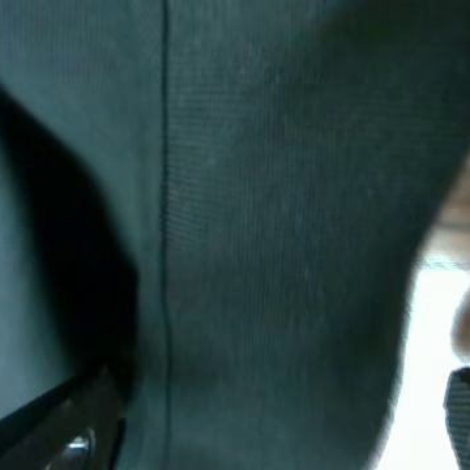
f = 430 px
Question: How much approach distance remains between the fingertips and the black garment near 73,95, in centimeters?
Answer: around 1.3 cm

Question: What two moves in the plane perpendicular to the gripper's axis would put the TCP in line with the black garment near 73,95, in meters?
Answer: left: 0.040 m; up: 0.061 m

